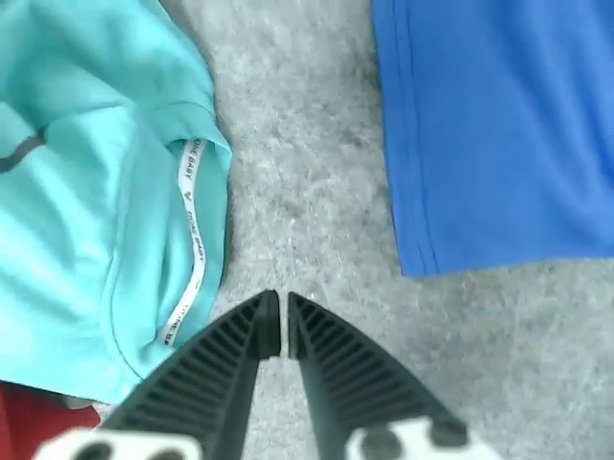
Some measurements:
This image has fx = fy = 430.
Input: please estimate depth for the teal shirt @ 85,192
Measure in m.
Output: 0.150 metres
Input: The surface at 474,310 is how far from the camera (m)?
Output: 0.249 metres
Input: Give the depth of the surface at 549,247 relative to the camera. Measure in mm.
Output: 242 millimetres
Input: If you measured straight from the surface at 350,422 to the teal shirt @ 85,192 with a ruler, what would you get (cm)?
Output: 12.0 centimetres
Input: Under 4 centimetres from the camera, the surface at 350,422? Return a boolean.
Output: false
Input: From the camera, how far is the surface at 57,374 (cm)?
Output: 16.7 centimetres
